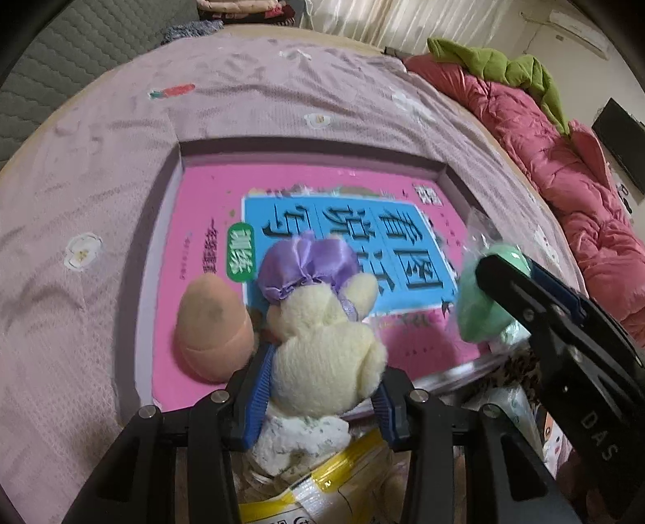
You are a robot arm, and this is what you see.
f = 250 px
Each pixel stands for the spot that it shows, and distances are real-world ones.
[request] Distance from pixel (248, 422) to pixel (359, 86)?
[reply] I'd say 0.530 m.
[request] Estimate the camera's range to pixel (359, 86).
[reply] Around 0.403 m.
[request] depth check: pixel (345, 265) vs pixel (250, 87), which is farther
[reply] Pixel (250, 87) is farther.
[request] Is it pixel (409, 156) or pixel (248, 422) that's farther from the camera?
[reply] My answer is pixel (409, 156).
